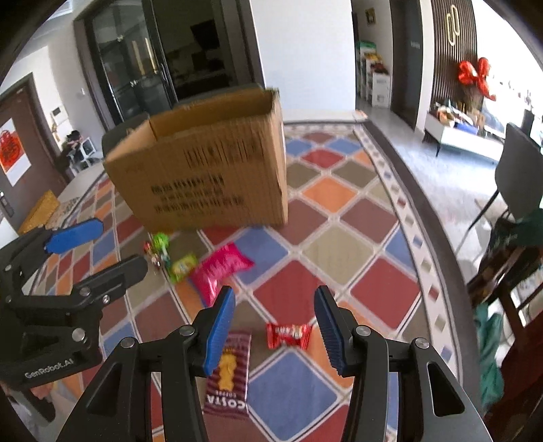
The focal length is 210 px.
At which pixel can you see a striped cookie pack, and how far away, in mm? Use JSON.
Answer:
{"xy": [229, 374], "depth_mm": 159}

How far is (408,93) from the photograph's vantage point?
1.989 m

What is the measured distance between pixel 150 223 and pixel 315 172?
28.4cm

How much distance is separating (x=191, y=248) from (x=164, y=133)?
0.214 metres

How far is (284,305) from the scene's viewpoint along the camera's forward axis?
0.208 m

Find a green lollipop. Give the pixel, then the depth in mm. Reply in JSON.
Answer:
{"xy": [161, 243], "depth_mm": 266}

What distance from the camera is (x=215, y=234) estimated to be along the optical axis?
0.937 feet

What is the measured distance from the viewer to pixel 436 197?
1.244m

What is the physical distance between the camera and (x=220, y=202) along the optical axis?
24.4 centimetres

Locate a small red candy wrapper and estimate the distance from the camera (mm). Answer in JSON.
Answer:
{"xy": [288, 335], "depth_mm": 173}

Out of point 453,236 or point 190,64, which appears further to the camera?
point 190,64

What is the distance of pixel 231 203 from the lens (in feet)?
0.807

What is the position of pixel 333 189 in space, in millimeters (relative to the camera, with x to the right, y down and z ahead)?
(92, -70, 313)

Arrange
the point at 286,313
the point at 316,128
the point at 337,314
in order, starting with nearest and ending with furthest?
the point at 337,314 → the point at 286,313 → the point at 316,128

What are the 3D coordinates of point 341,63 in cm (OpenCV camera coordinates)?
(41.5, -105.4, 92.7)

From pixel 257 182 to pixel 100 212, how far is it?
45.8cm

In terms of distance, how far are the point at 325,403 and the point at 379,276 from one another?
145mm

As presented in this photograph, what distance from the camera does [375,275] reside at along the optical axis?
21.3 cm

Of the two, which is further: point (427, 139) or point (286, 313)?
point (427, 139)

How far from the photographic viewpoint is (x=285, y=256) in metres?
0.246
